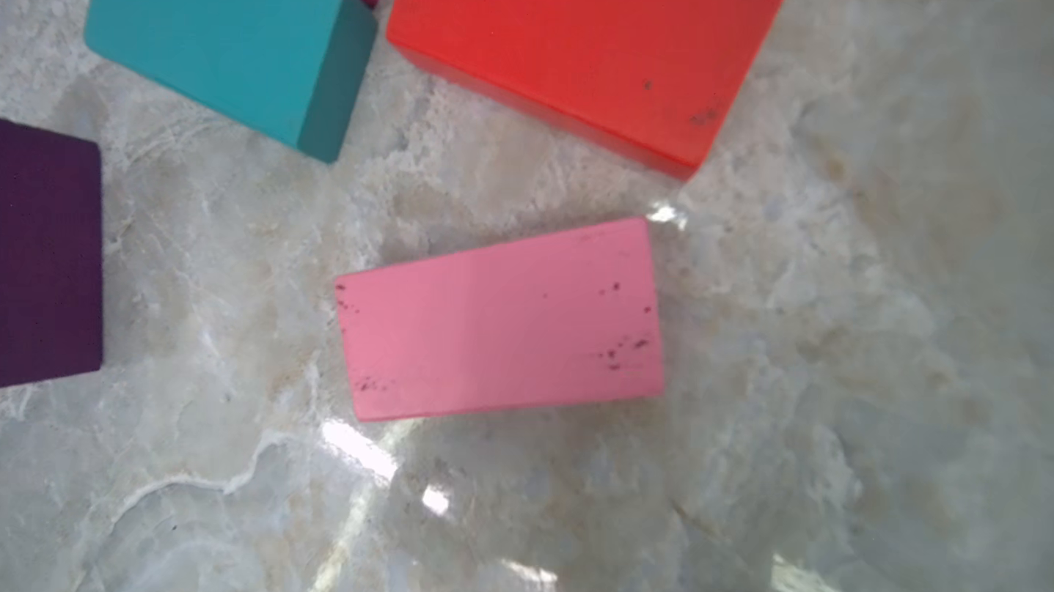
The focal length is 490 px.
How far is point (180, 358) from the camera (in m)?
0.132
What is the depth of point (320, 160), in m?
0.107
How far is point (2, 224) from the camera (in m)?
0.112
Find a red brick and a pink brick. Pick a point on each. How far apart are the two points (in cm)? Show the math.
Red brick: at (589, 29), depth ≈ 8.1 cm
Pink brick: at (502, 321), depth ≈ 9.2 cm
Difference across the image ≈ 4.6 cm
Depth difference = 9.2 - 8.1 = 1.1 cm
Straight-line distance = √(difference across the image² + depth difference²) = √(4.6² + 1.1²) = 4.7 cm
